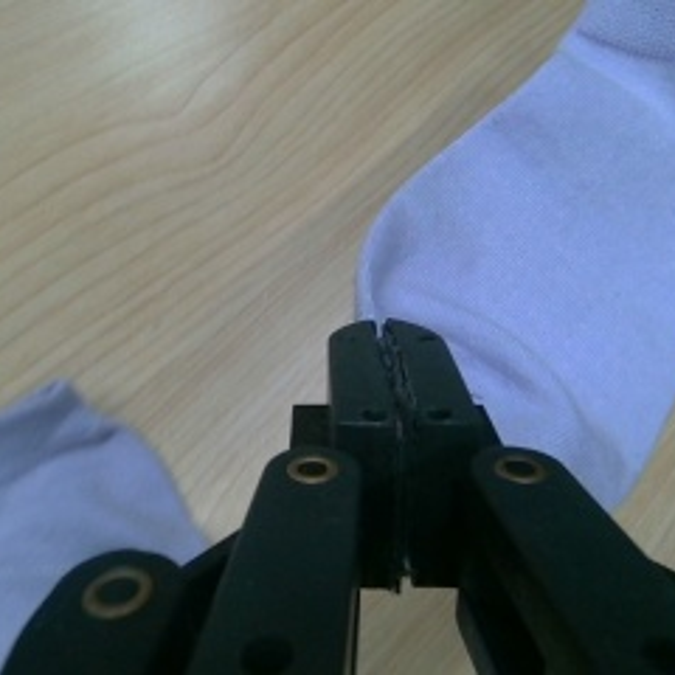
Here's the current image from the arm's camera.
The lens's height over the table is 16 cm.
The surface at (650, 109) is 4 cm above the table.
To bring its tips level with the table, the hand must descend 5 cm.
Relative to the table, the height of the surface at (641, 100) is 4 cm.
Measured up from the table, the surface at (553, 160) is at 4 cm.
